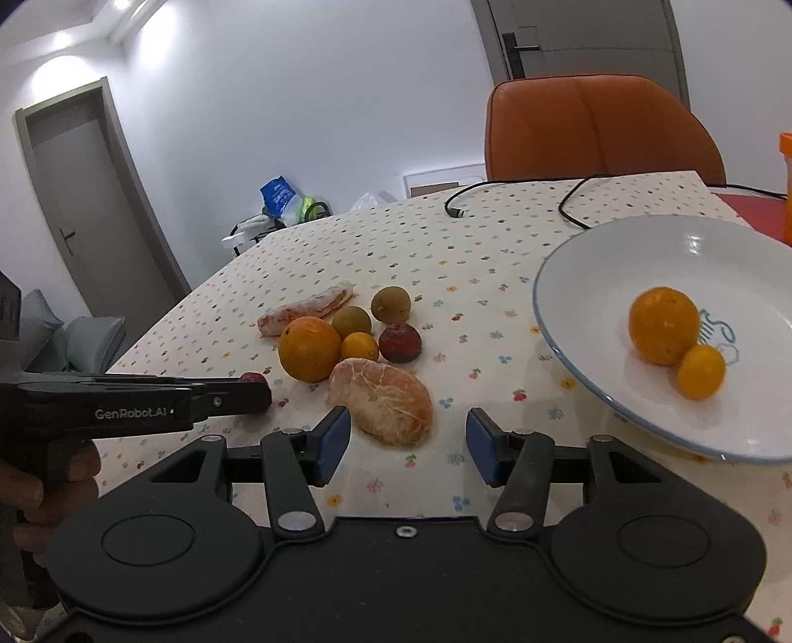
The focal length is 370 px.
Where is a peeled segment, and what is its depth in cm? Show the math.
Pixel: (389, 402)
Opposite edges: (365, 432), (396, 368)
Apparent size = √((396 − 365)² + (432 − 368)²) = 71 px
Real size ≈ 3.6 cm
Distance = focal length × real size / apparent size = 370 × 3.6 / 71 = 18.8 cm
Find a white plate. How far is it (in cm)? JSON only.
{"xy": [702, 246], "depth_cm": 19.3}
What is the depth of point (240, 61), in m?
1.51
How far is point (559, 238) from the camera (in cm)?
30.6
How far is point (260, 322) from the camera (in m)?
0.29
